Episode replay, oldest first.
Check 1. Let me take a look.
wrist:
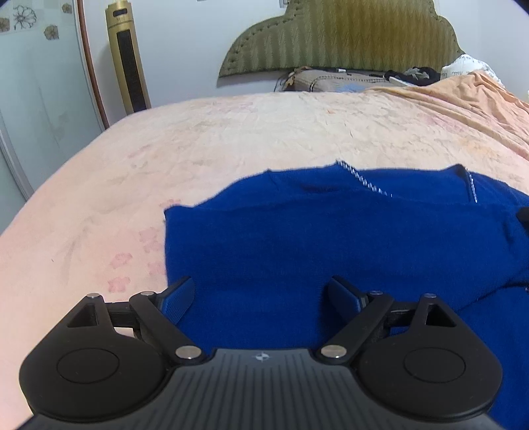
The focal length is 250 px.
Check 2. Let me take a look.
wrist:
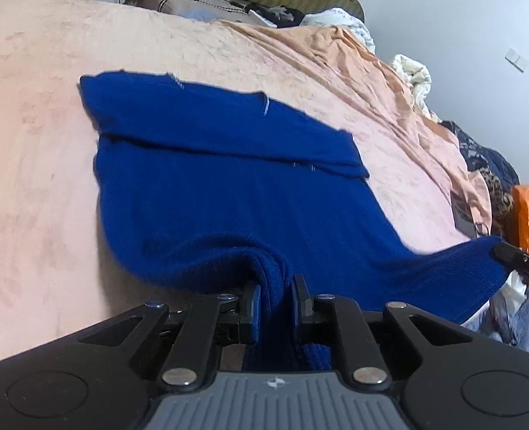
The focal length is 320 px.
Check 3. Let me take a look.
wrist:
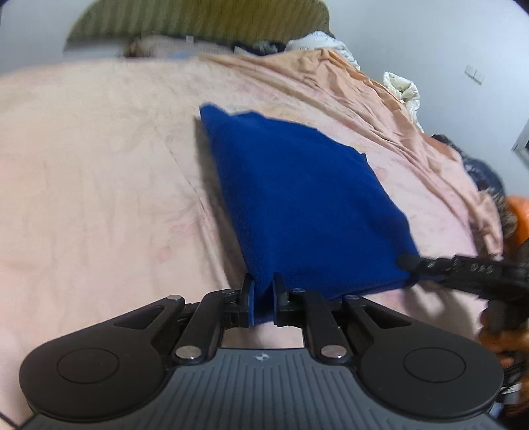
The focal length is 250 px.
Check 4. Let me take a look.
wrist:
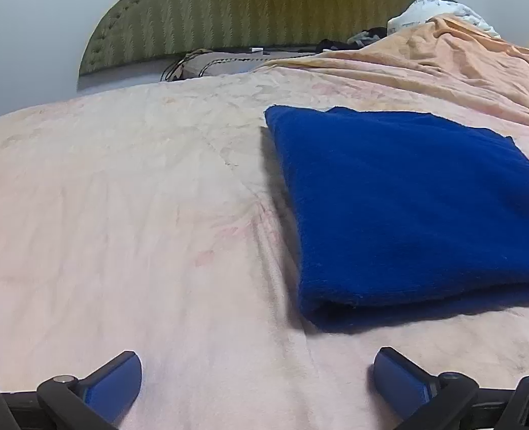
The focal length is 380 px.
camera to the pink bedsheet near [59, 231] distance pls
9.4 inches
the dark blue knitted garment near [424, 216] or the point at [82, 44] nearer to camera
The dark blue knitted garment near [424, 216]
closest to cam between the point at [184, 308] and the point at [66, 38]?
The point at [184, 308]
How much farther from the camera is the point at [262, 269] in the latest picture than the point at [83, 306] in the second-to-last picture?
3.1 inches
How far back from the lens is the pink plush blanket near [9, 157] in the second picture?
9.6 inches
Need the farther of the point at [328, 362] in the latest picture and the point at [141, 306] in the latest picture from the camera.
The point at [141, 306] in the latest picture
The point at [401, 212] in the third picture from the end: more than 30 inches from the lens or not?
No
